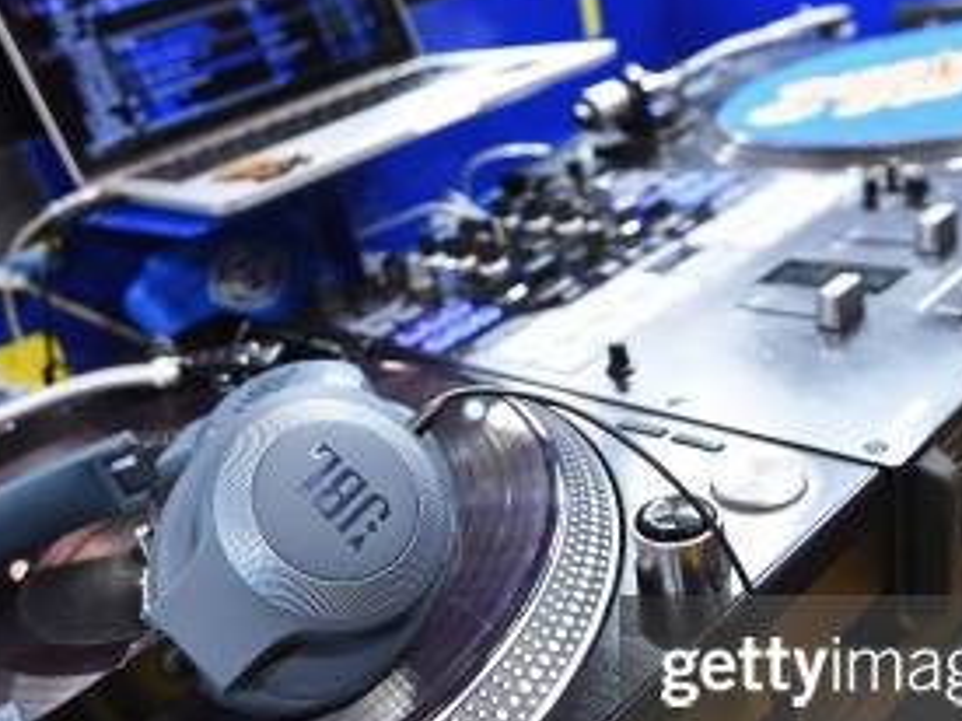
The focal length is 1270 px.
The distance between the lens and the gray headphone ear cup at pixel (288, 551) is 354 mm.
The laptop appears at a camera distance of 723 mm.
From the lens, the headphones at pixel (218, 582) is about 354 mm away.
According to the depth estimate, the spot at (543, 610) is 402 mm from the camera.
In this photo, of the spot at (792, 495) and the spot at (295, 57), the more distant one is the spot at (295, 57).
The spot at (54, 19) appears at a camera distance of 663 mm.
